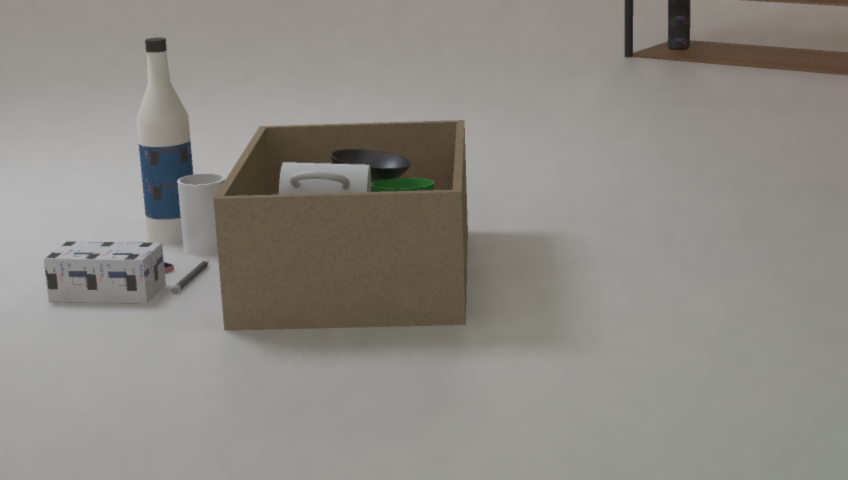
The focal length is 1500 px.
How far is the mug @ (199, 212) from me, looking through this camera, in metres? Just the number. 2.15
How far is the box @ (105, 272) from me, looking through this camera, in metres? Just the number. 1.97
Where along the depth axis is the bottle @ (162, 148), counting from the camera, in metres? Just the number. 2.18
What's the straight distance from the bowl @ (377, 160) over to the bottle @ (162, 148), in metres? Just the number. 0.32
How much distance separates the camera from the bowl @ (377, 160), in metres? Just the number. 2.11
Work out how far the surface at (408, 319) is from the camera's viewpoint. Report lengths in metres. Just the number. 1.85
